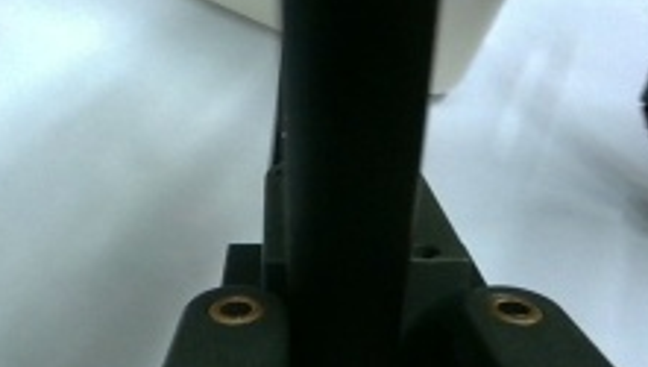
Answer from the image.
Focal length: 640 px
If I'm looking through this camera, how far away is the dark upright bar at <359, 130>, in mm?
about 60 mm
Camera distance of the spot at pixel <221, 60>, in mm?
about 318 mm
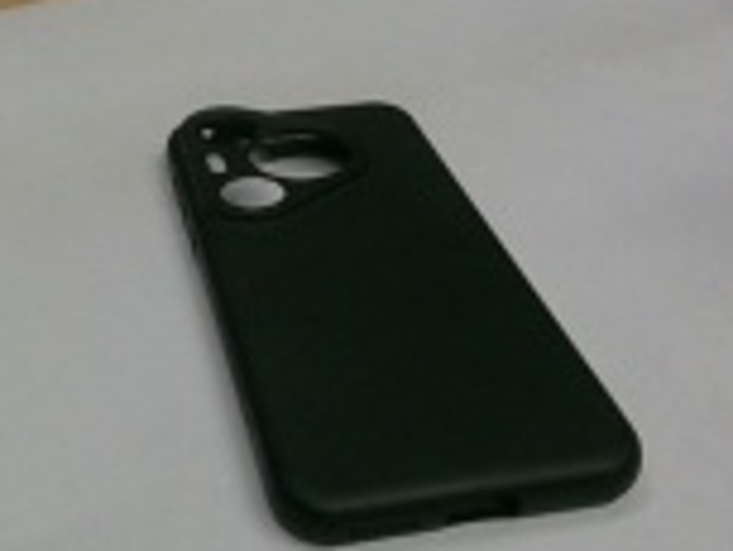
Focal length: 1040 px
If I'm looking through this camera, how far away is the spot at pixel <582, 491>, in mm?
about 215 mm
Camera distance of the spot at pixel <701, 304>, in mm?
about 279 mm
